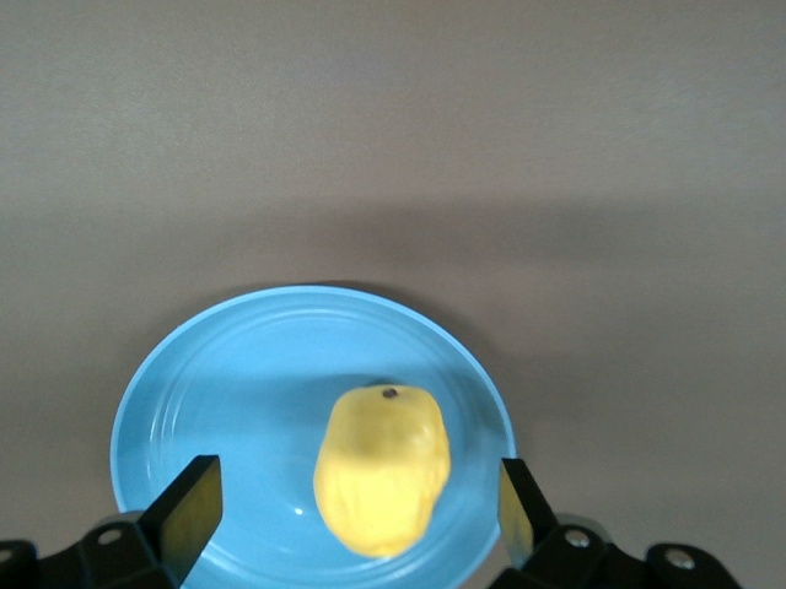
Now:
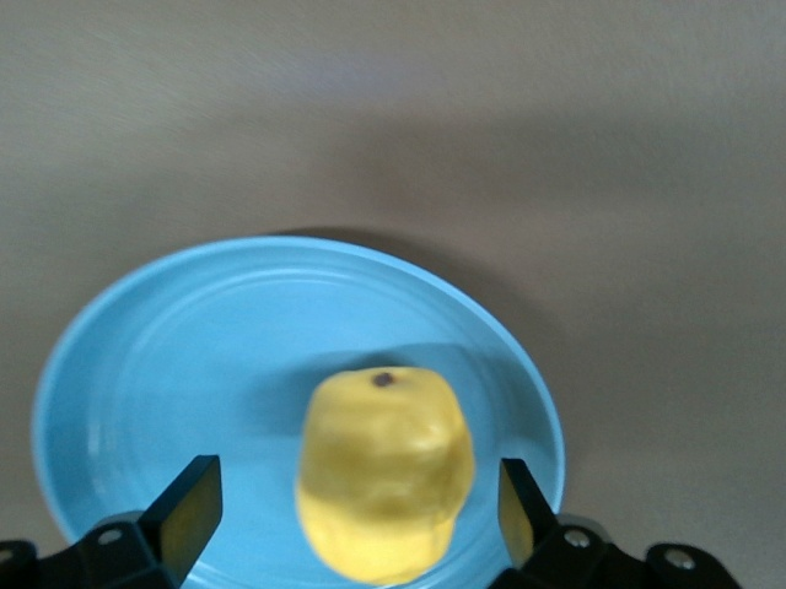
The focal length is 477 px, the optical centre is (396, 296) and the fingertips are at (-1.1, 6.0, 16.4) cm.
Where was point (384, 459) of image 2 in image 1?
[388, 450]
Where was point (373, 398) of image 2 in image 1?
[383, 405]
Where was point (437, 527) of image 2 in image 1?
[423, 503]
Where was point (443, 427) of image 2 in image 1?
[432, 428]
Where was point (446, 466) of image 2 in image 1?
[432, 457]
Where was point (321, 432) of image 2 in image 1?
[342, 429]
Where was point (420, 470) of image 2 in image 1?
[414, 459]
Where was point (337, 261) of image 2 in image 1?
[358, 305]
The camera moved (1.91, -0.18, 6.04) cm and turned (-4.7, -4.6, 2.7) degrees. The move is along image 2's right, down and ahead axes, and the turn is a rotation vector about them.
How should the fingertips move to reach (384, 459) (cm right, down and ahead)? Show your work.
Same point in image 1: (388, 450)
Lens distortion: small
With the camera's turn undone = (388, 450) rotated by (4.7, 4.6, -2.7) degrees = (432, 407)
Parallax in y = 407 - 459 = -52 px
Pixels from centre = 407 - 296 = 111 px
Depth = (focal length * move down - pixels from centre * move ahead) / parallax = (477 * (-0.18) - 111 * 6.04) / (-52) = (-85.86 - 670.44) / (-52) = -756.3 / (-52) = 14.5 cm
Right of the camera = (x - centre x) * depth / focal length = (384 - 396) * 14.5 / 477 = -0.4 cm
Down from the camera = (y - centre y) * depth / focal length = (459 - 296) * 14.5 / 477 = 5.0 cm
Offset = (right, down, depth) - fingertips = (-0.4, 5.0, 14.5) - (-1.1, 6.0, 16.4) = (0.7, -1.0, -1.9) cm
Would closing now pinch that exact spot? maybe
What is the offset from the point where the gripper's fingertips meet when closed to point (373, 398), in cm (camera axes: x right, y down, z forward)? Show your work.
Same point in image 1: (383, 405)
Lens distortion: small
With the camera's turn undone = (383, 405) rotated by (4.7, 4.6, -2.7) degrees = (425, 364)
Parallax in x = 425 - 373 = 52 px
Pixels from centre = 425 - 396 = 29 px
Depth = (focal length * move right - pixels from centre * move ahead) / parallax = (477 * 1.91 - 29 * 6.04) / 52 = (911.07 - 175.16) / 52 = 735.91 / 52 = 14.2 cm
Right of the camera = (x - centre x) * depth / focal length = (373 - 396) * 14.2 / 477 = -0.7 cm
Down from the camera = (y - centre y) * depth / focal length = (398 - 296) * 14.2 / 477 = 3.0 cm
Offset = (right, down, depth) - fingertips = (-0.7, 3.0, 14.2) - (-1.1, 6.0, 16.4) = (0.4, -3.0, -2.2) cm
Would closing now pinch that exact spot? no
